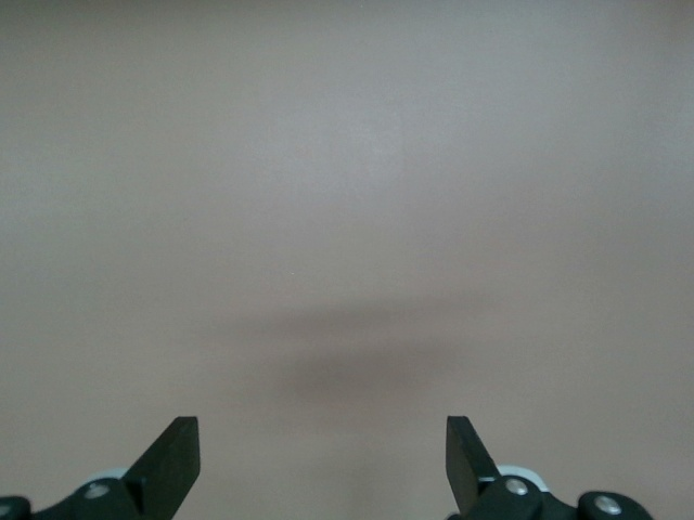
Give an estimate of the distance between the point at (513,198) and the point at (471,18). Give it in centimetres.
24.7

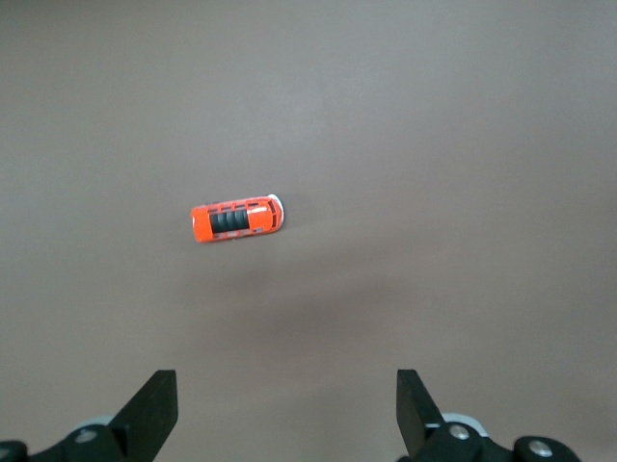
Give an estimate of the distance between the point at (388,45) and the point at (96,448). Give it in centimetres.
54.2

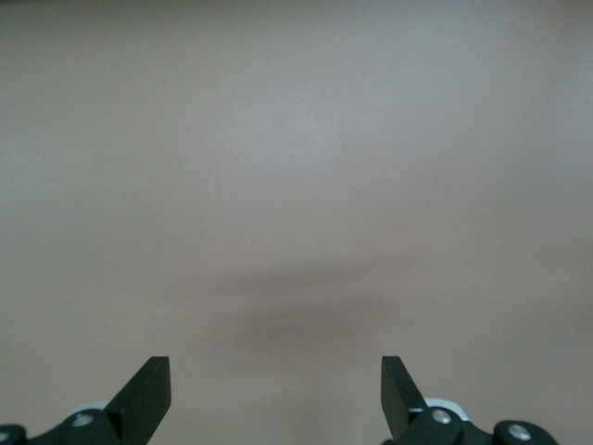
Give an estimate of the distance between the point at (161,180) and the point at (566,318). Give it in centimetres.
73.5

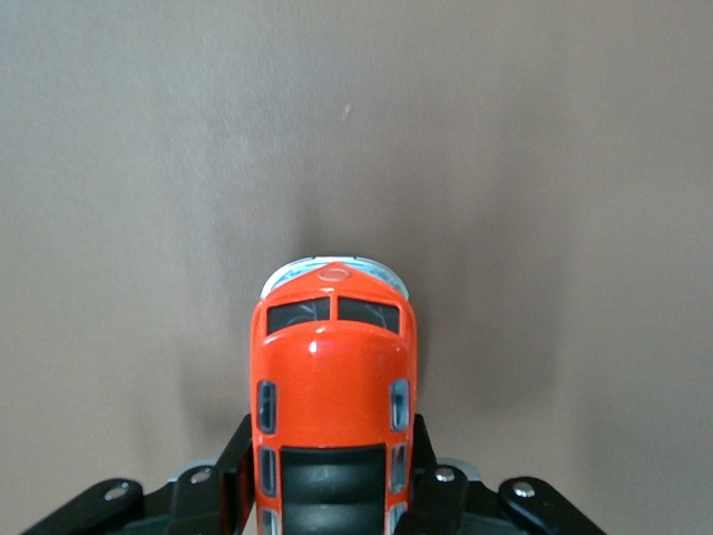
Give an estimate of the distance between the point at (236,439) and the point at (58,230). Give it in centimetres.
9.5

